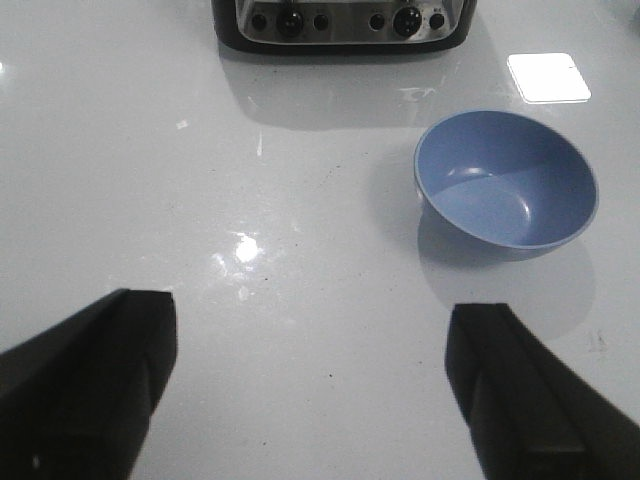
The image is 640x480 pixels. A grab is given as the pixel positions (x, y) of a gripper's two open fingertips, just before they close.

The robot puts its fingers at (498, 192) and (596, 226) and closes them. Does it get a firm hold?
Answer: Yes

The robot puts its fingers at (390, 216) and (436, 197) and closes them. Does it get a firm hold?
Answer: Yes

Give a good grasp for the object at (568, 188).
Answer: [[409, 245], [450, 211]]

